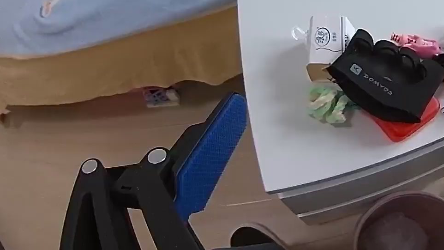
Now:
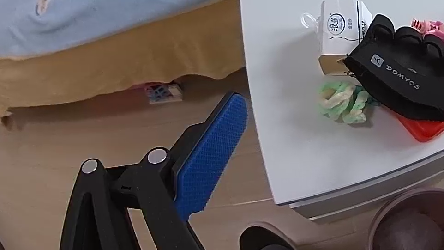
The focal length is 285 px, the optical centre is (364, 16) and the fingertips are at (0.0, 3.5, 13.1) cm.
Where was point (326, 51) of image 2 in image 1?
[313, 61]
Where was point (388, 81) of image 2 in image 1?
[365, 87]
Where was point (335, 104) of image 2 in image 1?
[319, 105]
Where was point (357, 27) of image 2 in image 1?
[340, 40]
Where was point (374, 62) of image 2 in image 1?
[353, 70]
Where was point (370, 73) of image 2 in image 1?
[350, 80]
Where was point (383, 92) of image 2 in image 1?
[361, 97]
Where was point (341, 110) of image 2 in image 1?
[324, 111]
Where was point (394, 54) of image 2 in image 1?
[371, 64]
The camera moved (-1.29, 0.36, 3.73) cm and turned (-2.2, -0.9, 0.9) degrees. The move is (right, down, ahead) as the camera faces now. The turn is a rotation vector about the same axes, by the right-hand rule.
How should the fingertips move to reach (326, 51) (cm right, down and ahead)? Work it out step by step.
In image 1: (313, 61)
Lens distortion: small
Corrected for the turn = (313, 61) rotated by (2.2, 0.9, -0.9) degrees = (318, 50)
Shift in x = 318 − 326 = -8 px, too small to triangulate
Estimated depth ≈ 24.0 cm
Right of the camera = (x − centre x) × depth ÷ focal length = (326 − 364) × 24.0 ÷ 285 = -3.2 cm
Down from the camera = (y − centre y) × depth ÷ focal length = (51 − 16) × 24.0 ÷ 285 = 2.9 cm
From the fingertips = (right, down, depth) − fingertips = (-3.2, 2.9, 24.0) − (0.0, 3.5, 13.1) = (-3.2, -0.6, 10.9) cm
Between the fingers? no
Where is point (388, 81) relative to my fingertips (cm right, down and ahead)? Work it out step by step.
In image 1: (365, 87)
Lens distortion: small
Corrected for the turn = (365, 87) rotated by (2.2, 0.9, -0.9) degrees = (370, 75)
Shift in x = 370 − 388 = -18 px
Pixels from centre = 370 − 364 = 6 px
Depth = (focal length × move right − pixels from centre × move ahead) ÷ shift = (285 × (-1.29) − 6 × 3.73) ÷ (-18) = (-367.65 − 22.38) ÷ (-18) = -390.03 ÷ (-18) = 21.7 cm
Right of the camera ≈ 1.8 cm
Down from the camera ≈ 5.1 cm
From the fingertips = (right, down, depth) − fingertips = (1.8, 5.1, 21.7) − (0.0, 3.5, 13.1) = (1.8, 1.6, 8.6) cm
Between the fingers? no
